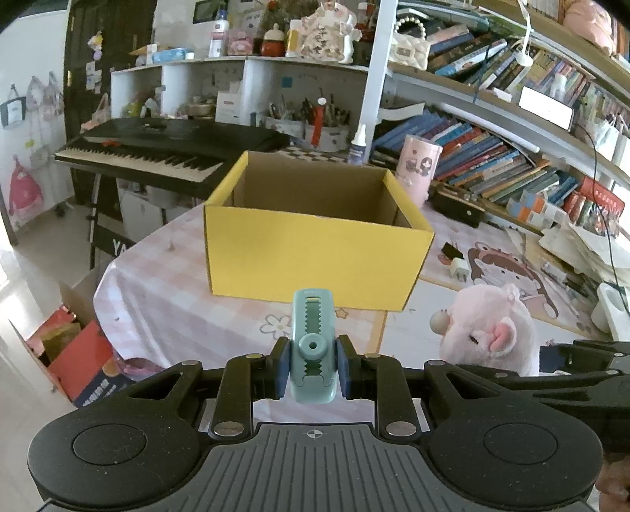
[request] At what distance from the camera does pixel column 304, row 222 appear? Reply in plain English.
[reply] From the lens, pixel column 304, row 222 is about 278 millimetres away.
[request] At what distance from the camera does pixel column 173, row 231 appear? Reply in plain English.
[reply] From the lens, pixel column 173, row 231 is about 430 millimetres away.
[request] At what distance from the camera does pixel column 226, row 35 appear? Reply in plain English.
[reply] From the lens, pixel column 226, row 35 is about 705 millimetres away.
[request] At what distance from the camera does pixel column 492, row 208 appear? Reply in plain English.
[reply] From the lens, pixel column 492, row 208 is about 679 millimetres away.
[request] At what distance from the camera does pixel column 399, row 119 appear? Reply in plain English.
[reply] From the lens, pixel column 399, row 119 is about 674 millimetres away.
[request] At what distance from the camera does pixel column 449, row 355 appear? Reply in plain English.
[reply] From the lens, pixel column 449, row 355 is about 147 millimetres away.
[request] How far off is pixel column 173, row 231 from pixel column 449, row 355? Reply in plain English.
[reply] Measured in 3D, the distance from pixel column 449, row 355 to pixel column 173, row 231 is 429 millimetres.
